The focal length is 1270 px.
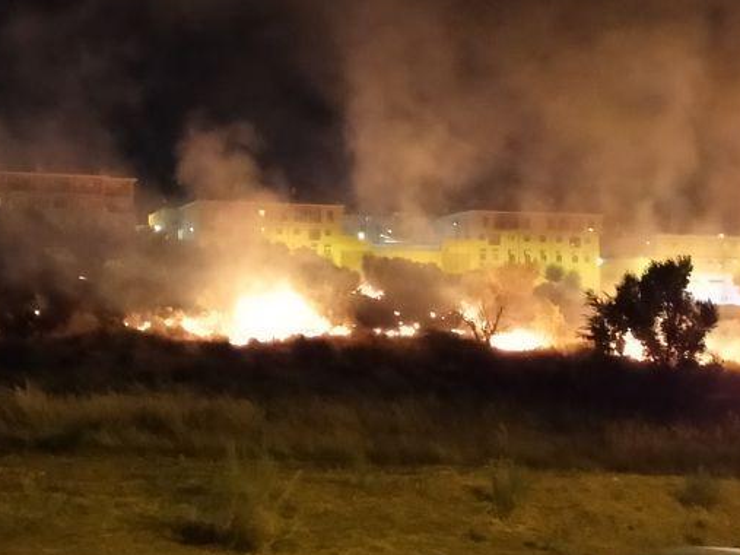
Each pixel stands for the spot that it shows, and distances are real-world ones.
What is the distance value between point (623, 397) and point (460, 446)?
20.5 meters

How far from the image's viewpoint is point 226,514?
1607 centimetres

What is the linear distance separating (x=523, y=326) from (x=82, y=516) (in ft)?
170

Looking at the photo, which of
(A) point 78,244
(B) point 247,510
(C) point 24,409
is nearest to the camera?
(B) point 247,510

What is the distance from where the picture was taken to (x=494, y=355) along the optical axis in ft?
167

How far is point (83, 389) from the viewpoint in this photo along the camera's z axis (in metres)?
33.8

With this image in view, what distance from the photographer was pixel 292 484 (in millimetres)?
18856

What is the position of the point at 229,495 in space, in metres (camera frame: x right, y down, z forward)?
(-1.83, 2.85, 16.55)

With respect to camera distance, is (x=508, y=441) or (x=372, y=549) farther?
(x=508, y=441)

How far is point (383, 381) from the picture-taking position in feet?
141

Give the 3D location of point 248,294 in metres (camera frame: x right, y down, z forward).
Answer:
(-6.09, 0.85, 63.98)

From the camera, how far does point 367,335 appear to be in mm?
55577

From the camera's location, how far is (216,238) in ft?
234

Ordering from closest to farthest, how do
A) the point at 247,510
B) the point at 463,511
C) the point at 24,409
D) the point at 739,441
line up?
the point at 247,510 < the point at 463,511 < the point at 24,409 < the point at 739,441

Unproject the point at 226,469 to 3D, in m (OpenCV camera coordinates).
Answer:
(-2.02, 2.71, 17.89)

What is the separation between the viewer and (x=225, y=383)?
37.6m

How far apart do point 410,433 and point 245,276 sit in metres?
40.5

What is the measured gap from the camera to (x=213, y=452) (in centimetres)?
2252

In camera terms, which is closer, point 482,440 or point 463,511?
point 463,511

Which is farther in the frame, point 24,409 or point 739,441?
point 739,441

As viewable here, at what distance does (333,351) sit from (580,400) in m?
9.71

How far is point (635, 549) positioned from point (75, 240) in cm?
5000

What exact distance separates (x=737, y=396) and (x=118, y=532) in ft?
115
